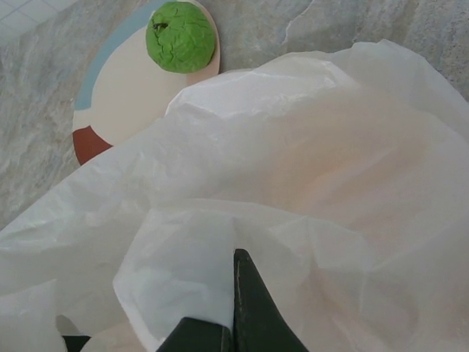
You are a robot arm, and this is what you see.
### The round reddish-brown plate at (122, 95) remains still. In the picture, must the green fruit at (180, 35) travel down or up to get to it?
down

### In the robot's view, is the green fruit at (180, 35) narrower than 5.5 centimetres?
no

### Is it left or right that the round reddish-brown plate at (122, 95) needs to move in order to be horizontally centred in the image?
right

